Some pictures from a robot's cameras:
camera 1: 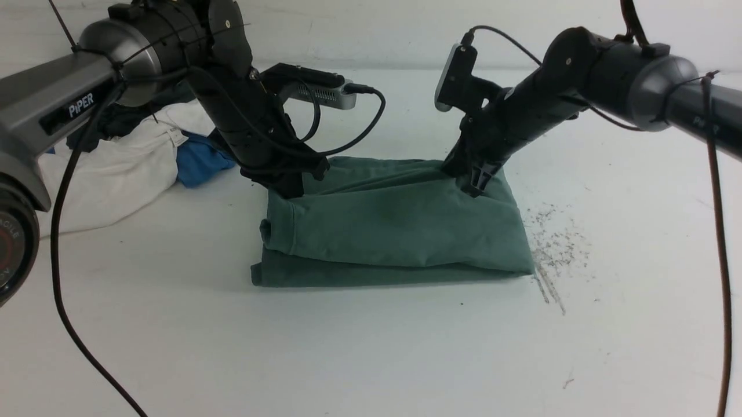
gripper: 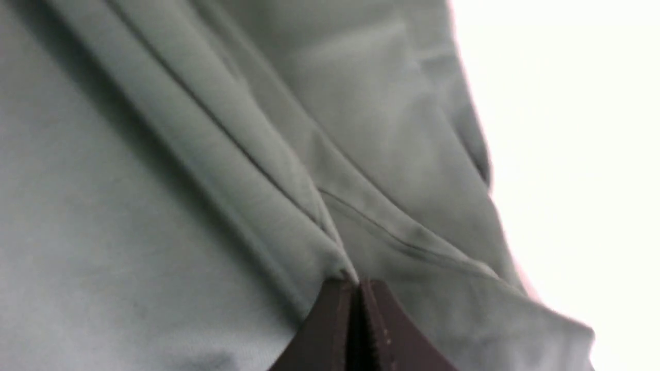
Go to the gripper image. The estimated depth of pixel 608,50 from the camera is 0.243 metres.
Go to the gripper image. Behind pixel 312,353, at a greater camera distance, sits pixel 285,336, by 0.068 metres.
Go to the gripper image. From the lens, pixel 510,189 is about 0.216 metres away.
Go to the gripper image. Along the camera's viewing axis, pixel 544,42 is 0.235 metres out.
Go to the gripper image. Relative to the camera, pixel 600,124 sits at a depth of 0.234 metres.
